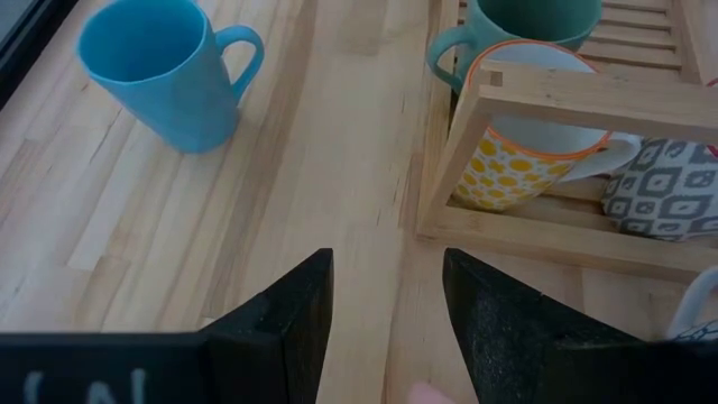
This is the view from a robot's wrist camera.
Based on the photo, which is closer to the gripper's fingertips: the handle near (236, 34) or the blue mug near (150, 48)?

the handle

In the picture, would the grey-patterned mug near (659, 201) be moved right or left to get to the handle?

left

